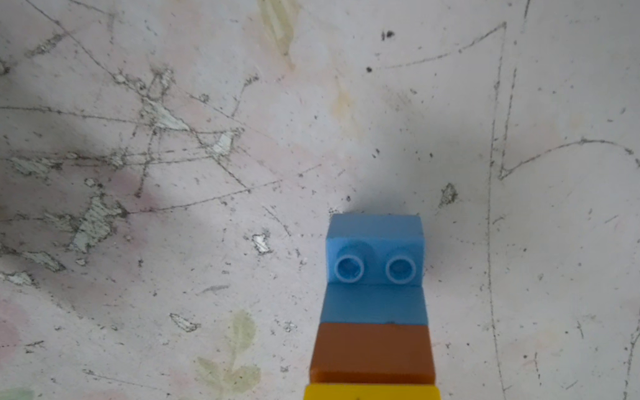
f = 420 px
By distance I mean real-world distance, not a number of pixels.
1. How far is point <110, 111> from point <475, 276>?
It's about 17.4cm.
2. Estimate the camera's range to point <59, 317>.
Estimated at 23.1cm.
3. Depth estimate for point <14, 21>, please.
Roughly 18.4cm.
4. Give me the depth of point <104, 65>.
It's roughly 18.4cm from the lens.
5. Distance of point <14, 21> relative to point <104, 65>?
Around 3.5cm, point to point.
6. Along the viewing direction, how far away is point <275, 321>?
Roughly 21.4cm from the viewpoint.
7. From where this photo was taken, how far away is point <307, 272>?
20.3cm or so.
